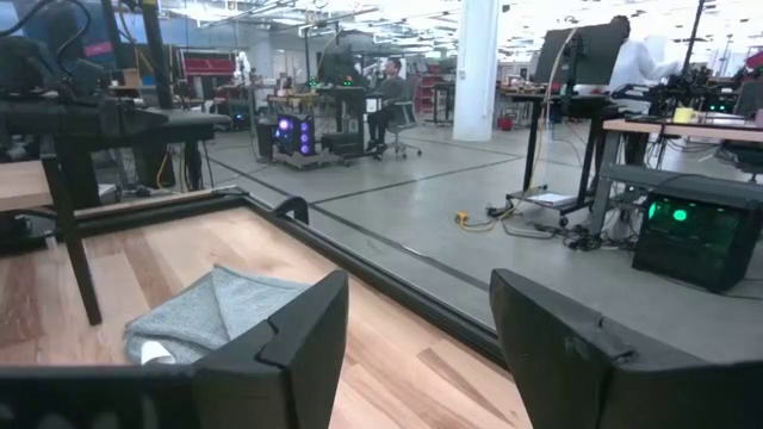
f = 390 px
alignment offset from the gripper's centerline to the cloth seen at (x=229, y=299) (metres; count right and up as positive) = -0.18, -0.18
end effector to the cloth seen at (x=229, y=299) axial (metres) = 0.27
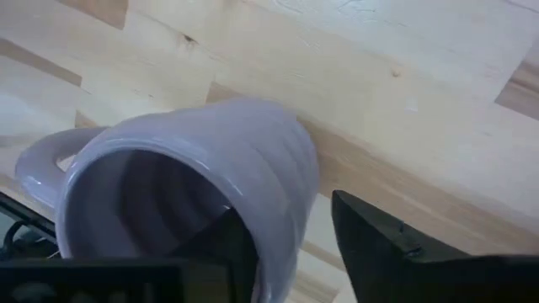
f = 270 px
alignment offset from the gripper's centerline to the mug (metres; positive means right and up) = -0.07, 0.00
